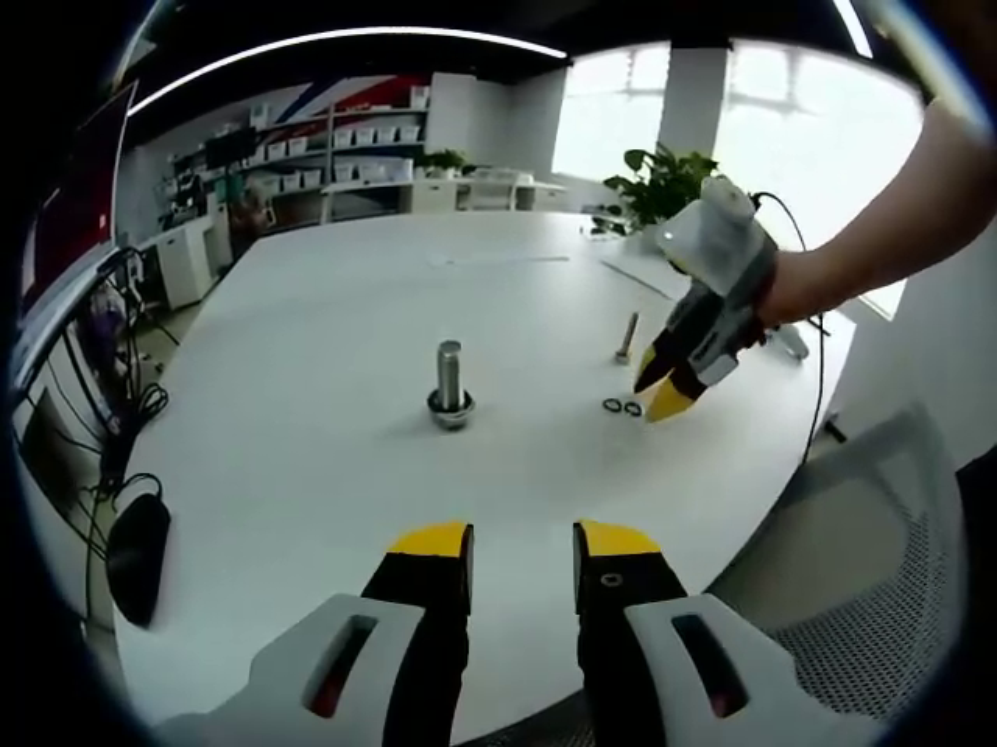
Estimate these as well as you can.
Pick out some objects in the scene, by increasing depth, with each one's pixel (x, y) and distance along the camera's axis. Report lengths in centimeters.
- silver metal bolt: [449, 352]; 22.4 cm
- green potted plant: [659, 184]; 77.9 cm
- white cabinet: [421, 196]; 241.7 cm
- green potted plant: [443, 164]; 270.5 cm
- white storage bin: [298, 145]; 305.2 cm
- white storage bin: [341, 137]; 329.3 cm
- white storage bin: [288, 182]; 329.6 cm
- white storage bin: [363, 136]; 342.2 cm
- white storage bin: [385, 134]; 353.7 cm
- white storage bin: [345, 171]; 361.9 cm
- white storage bin: [408, 134]; 366.2 cm

